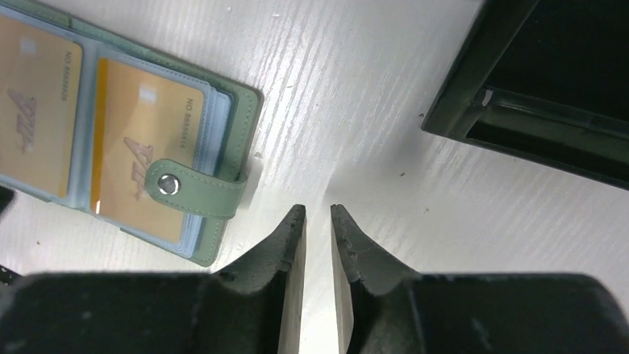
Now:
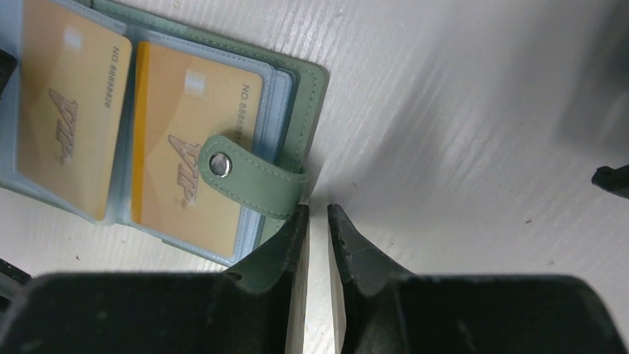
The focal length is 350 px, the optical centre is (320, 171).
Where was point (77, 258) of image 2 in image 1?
[37, 243]
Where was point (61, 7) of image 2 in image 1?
[12, 18]
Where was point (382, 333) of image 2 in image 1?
on the gripper
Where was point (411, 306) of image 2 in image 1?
on the gripper
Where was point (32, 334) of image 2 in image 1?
on the gripper
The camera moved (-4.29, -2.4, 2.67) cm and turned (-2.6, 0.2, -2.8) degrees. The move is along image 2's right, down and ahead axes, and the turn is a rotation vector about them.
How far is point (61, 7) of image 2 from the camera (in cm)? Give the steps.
Same point in image 1: (12, 18)
Lens distortion: small
Corrected for the turn = (12, 18) rotated by (2.6, -0.2, 2.8) degrees = (11, -17)
Disparity in x = 11 − 61 = -50 px
Pixels from centre = 11 − 320 = -309 px
Depth = (focal length × move right − pixels from centre × move ahead) ÷ disparity = (350 × (-4.29) − (-309) × 2.67) ÷ (-50) = (-1501.5 − (-825.03)) ÷ (-50) = -676.47 ÷ (-50) = 13.5 cm
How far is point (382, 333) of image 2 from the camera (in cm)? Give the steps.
Same point in image 1: it moves with the camera, so can't triangulate
Depth by eye ≈ 4.2 cm
